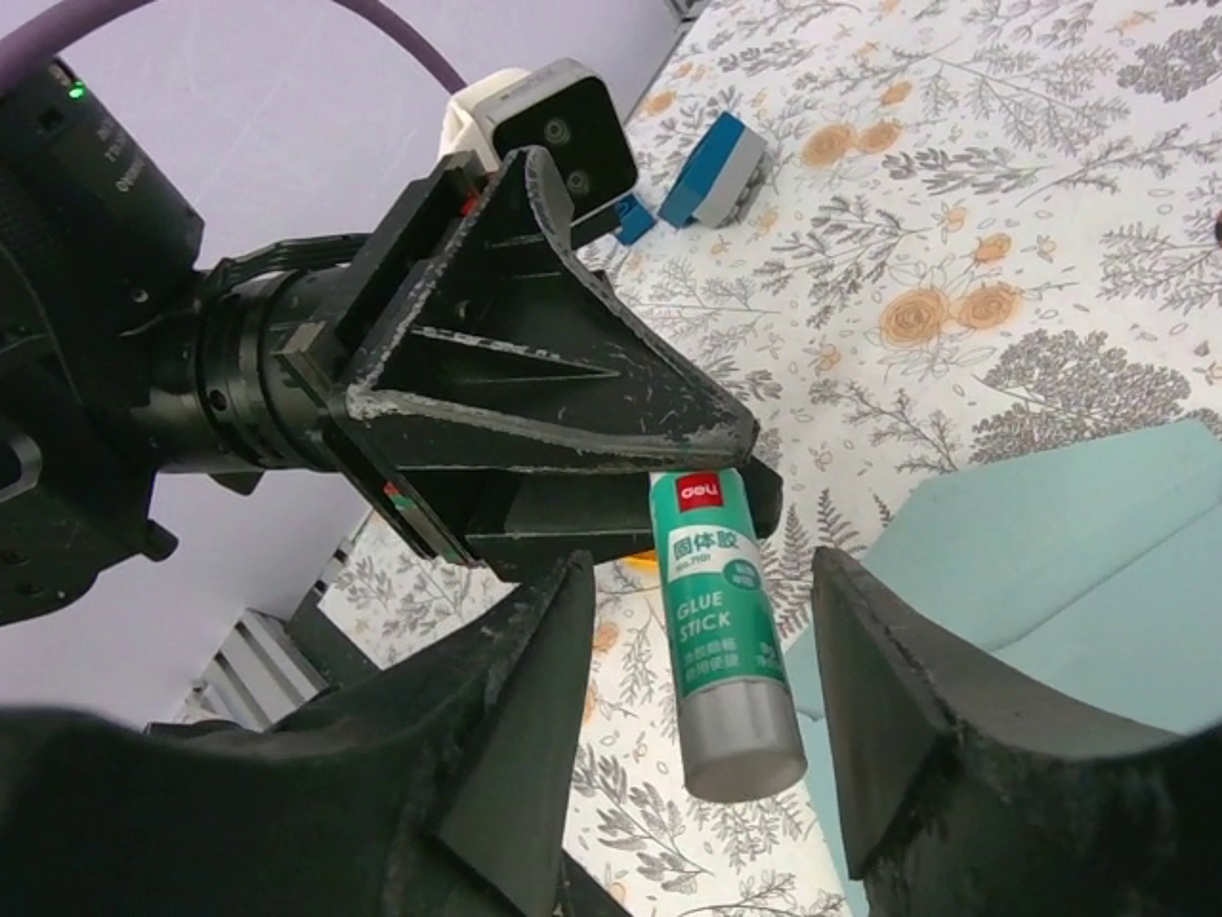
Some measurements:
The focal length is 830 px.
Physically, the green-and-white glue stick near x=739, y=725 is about 2.4 inches in length.
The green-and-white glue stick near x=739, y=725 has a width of 0.7 inches.
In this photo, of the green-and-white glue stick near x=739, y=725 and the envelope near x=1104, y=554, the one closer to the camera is the green-and-white glue stick.
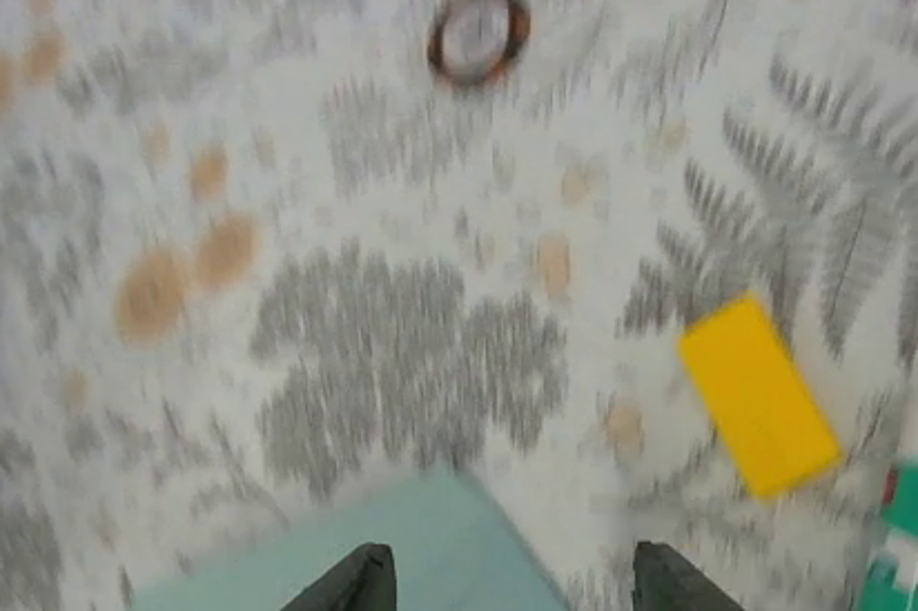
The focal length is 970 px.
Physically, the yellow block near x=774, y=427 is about 2.0 inches in length.
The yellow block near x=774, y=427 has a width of 1.0 inches.
